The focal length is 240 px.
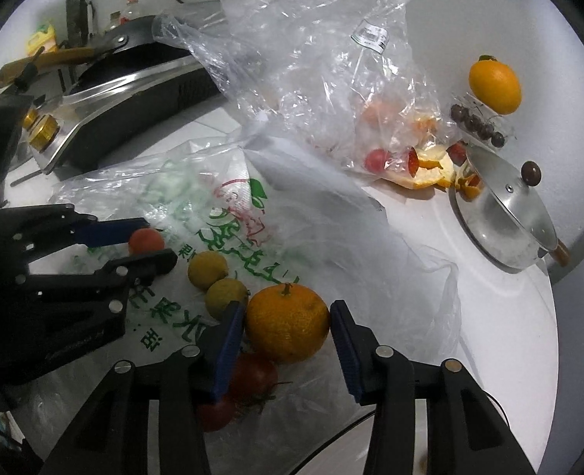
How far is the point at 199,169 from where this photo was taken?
16.9 cm

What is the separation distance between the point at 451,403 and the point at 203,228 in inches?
7.14

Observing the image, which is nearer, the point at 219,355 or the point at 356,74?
the point at 219,355

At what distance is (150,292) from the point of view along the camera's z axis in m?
0.140

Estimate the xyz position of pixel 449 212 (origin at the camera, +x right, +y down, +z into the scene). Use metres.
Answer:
(0.183, -0.030, 0.232)

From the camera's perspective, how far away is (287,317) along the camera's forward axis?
10.1 centimetres

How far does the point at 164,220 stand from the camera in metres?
0.171

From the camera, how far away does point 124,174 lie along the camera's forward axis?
15.9 centimetres

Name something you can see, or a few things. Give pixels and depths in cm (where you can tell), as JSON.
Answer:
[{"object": "shiny steel pot", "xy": [502, 222]}, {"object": "crumpled clear bag", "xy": [313, 79]}, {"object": "gas stove", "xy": [123, 114], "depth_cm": 18.9}, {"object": "smooth yellow-orange citrus", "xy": [494, 86]}]

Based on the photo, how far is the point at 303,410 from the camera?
0.106 m

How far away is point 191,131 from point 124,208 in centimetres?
15.0

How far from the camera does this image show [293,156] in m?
0.154

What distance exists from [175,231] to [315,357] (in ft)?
0.444

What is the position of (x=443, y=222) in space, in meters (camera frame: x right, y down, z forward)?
(0.162, -0.017, 0.219)

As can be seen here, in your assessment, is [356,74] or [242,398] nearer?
[242,398]

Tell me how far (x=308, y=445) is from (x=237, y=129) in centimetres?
20.6

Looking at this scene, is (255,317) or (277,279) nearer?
(255,317)

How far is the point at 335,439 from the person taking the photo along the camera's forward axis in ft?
0.246
